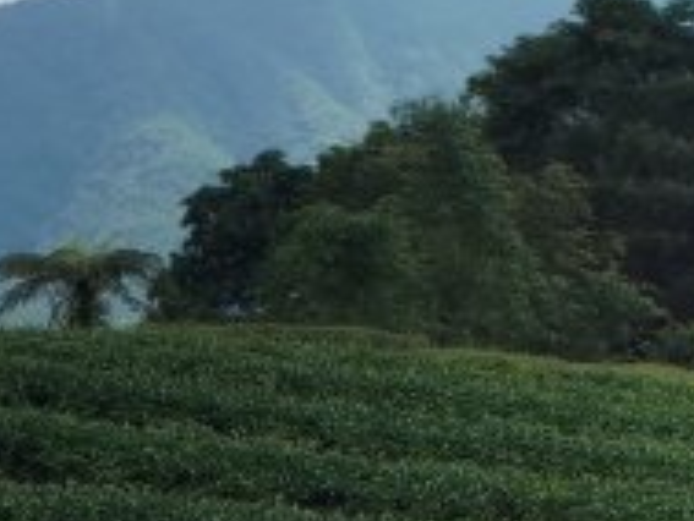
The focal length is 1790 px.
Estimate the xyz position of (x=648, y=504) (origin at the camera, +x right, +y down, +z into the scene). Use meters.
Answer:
(2.48, 2.04, 15.50)

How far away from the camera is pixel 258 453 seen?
15812 millimetres

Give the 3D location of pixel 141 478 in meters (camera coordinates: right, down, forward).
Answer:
(-1.77, 1.89, 15.44)

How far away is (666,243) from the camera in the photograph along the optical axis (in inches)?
1607

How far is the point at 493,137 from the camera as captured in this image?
142ft

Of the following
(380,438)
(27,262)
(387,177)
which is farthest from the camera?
(387,177)

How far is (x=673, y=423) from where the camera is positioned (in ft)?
62.9

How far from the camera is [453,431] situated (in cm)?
1744

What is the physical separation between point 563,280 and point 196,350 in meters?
15.1

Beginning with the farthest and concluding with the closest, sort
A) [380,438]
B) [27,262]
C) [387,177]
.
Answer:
[387,177], [27,262], [380,438]

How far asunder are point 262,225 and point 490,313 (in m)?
10.1

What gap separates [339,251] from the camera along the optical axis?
94.2 feet

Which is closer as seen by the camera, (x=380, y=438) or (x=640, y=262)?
(x=380, y=438)

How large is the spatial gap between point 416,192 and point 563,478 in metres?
15.1

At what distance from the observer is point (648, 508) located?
15.4 metres

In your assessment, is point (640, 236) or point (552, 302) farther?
point (640, 236)

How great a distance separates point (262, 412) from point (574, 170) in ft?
80.9

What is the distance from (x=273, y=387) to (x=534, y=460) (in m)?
3.16

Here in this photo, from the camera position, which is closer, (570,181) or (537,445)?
(537,445)

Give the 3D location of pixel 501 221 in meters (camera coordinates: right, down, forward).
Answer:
(2.54, -0.65, 30.71)

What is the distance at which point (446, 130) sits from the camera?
31134 millimetres

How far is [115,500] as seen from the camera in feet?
46.5

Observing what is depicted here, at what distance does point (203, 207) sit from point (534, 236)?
793 centimetres
